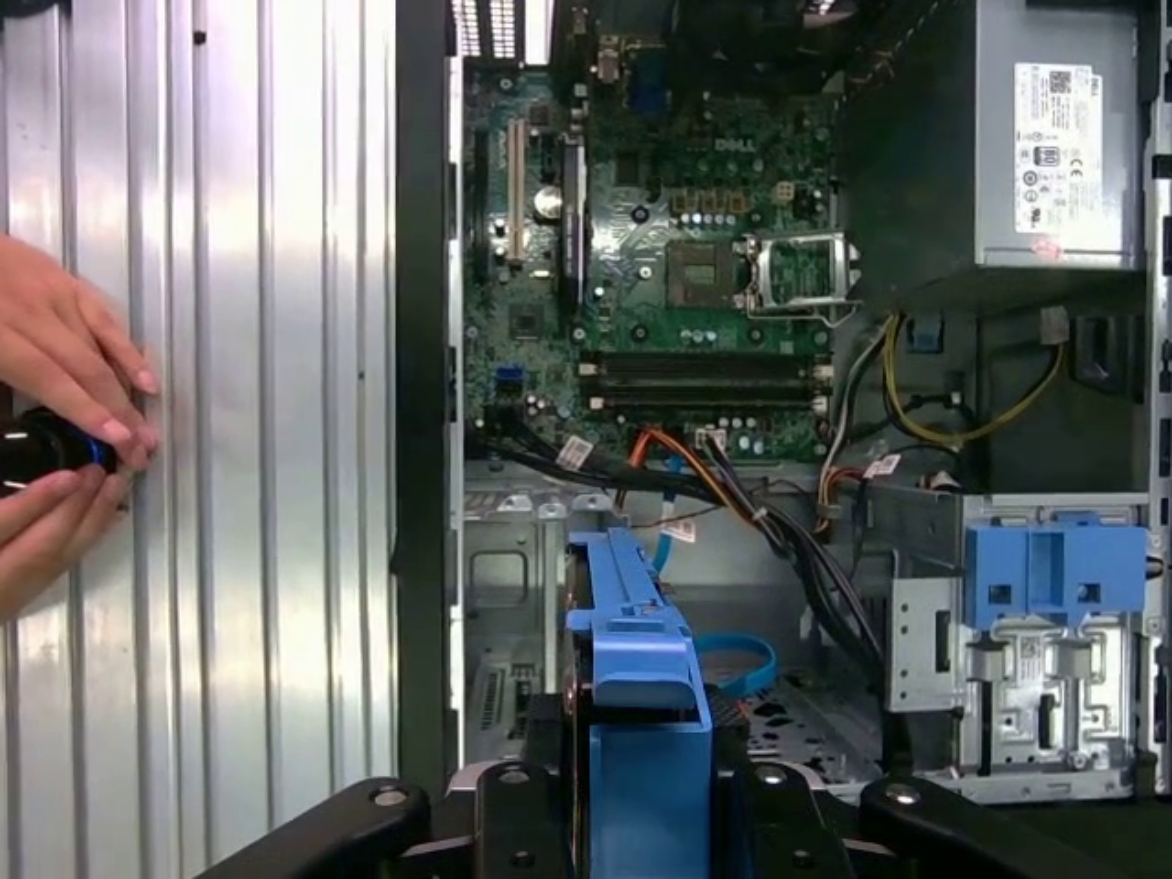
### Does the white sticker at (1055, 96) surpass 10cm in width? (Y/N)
N

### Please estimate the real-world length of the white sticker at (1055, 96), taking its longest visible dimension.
7.8cm

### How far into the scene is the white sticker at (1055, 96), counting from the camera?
33.2cm

